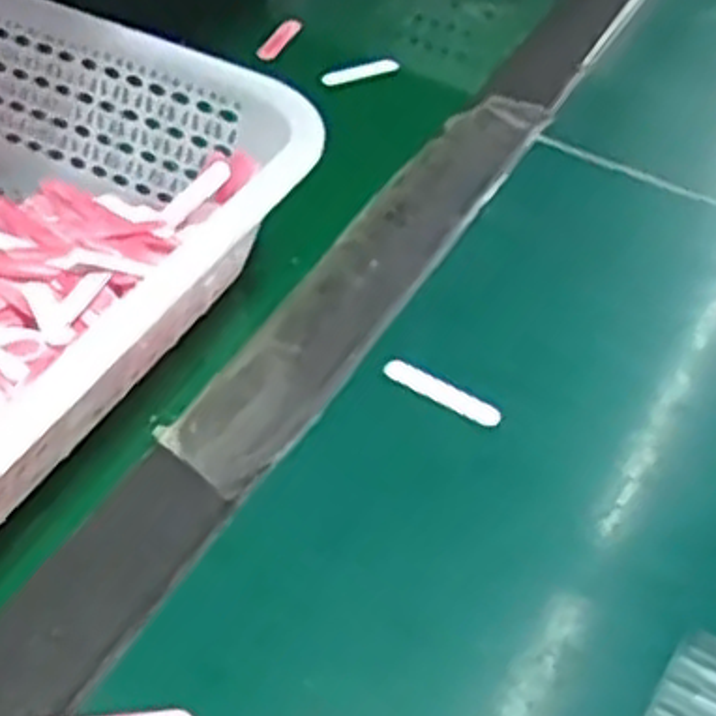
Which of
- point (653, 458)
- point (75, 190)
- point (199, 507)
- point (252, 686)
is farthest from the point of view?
point (75, 190)

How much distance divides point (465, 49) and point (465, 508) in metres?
0.490

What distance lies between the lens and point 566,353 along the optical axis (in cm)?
53.1

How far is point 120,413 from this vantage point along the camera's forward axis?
1.546 feet

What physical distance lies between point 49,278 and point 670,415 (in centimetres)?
26.8

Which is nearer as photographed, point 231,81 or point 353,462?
point 353,462

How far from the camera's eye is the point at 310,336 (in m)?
0.513

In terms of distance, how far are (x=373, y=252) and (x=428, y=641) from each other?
215 millimetres

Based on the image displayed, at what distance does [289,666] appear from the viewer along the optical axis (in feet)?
1.286

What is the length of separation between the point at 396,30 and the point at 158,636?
601 mm

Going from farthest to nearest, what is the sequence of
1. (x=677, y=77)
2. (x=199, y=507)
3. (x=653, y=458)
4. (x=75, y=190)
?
(x=677, y=77)
(x=75, y=190)
(x=653, y=458)
(x=199, y=507)

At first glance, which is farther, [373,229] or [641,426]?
[373,229]

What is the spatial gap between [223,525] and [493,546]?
10.2 centimetres

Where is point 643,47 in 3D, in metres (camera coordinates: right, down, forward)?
(0.180, -0.197, 0.769)

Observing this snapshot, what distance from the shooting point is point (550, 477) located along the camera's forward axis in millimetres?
478

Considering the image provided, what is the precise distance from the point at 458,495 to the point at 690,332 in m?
0.157

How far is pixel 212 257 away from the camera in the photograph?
501 mm

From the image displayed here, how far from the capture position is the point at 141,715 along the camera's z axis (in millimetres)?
367

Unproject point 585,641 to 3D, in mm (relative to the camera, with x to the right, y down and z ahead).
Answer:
(78, 98, 417)

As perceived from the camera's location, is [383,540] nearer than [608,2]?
Yes

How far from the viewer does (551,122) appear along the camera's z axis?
2.200 feet

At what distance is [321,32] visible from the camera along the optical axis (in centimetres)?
90.3

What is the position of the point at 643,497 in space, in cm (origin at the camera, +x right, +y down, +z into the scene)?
(11.1, 5.5, 47.5)
